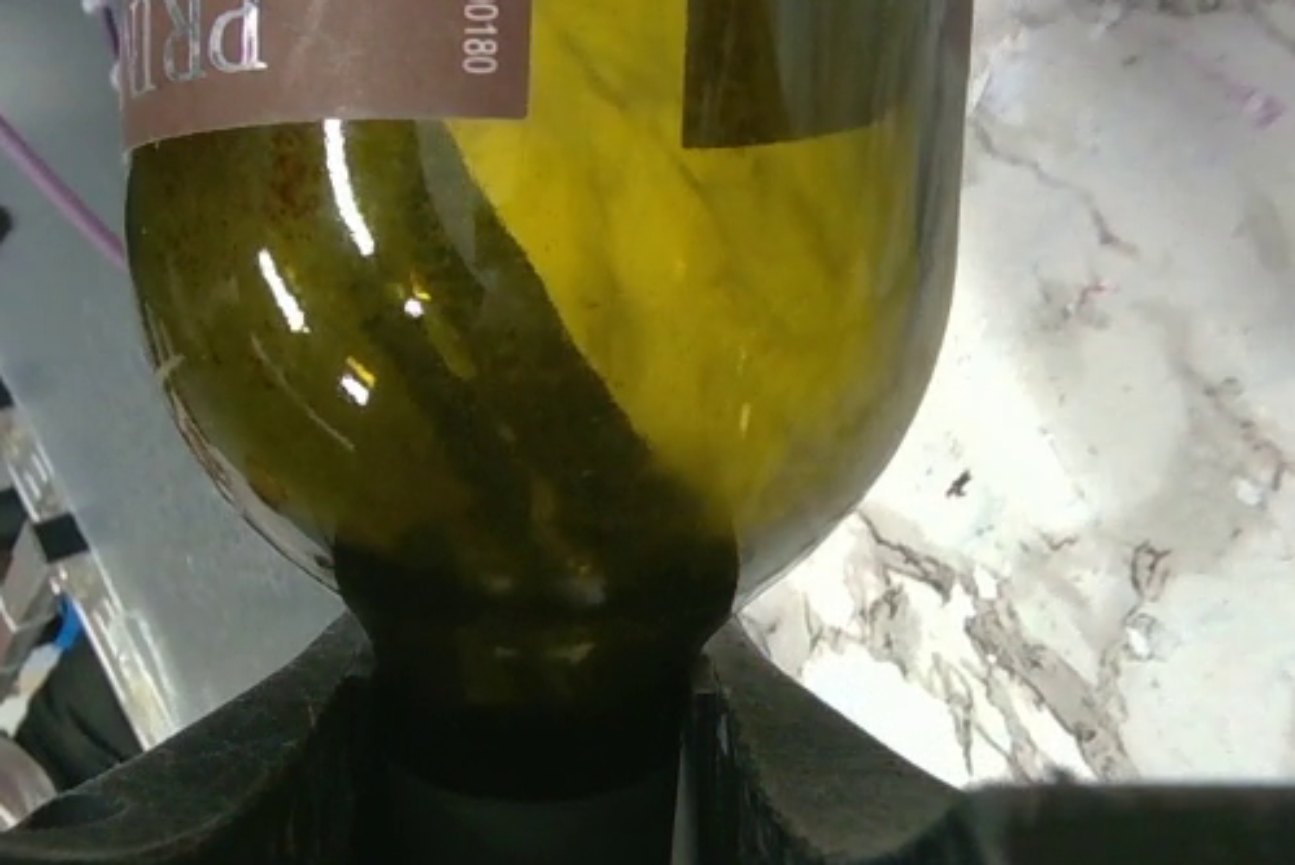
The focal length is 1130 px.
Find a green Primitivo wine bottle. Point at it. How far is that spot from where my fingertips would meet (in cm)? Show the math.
Where the fingertips would meet: at (552, 589), depth ≈ 14.9 cm
Green Primitivo wine bottle: at (543, 61), depth ≈ 8.2 cm
Ahead = object depth − fingertip depth = 8.2 − 14.9 = -6.7 cm
Right of the fingertips ≈ 0.2 cm
Down from the fingertips ≈ -4.7 cm
Total distance = √(ahead² + right² + down²) = √((-6.7)² + 0.2² + (-4.7)²) = 8.2 cm
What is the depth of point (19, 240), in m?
0.686
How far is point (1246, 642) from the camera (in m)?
0.241
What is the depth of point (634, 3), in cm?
8.2
